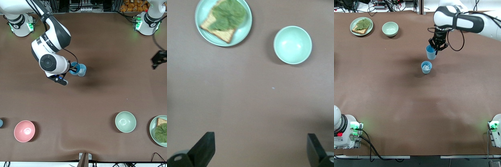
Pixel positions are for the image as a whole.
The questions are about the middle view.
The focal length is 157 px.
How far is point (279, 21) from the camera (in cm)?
60.0
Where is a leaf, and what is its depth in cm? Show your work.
Position in the image: (228, 15)
Endpoints: (212, 13), (245, 16)
Size in pixels = √((245 - 212)² + (16 - 13)²) = 33 px
Physical size ≈ 11.5 cm
Distance from the camera = focal length · physical size / size in pixels = 157 · 11.5 / 33 = 54.7 cm
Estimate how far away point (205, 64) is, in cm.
58.5
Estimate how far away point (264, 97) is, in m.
0.606
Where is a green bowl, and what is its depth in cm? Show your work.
Position in the image: (293, 45)
Endpoints: (273, 45), (311, 45)
Size in pixels = 311 - 273 = 38 px
Physical size ≈ 14.0 cm
Distance from the camera = focal length · physical size / size in pixels = 157 · 14.0 / 38 = 57.8 cm
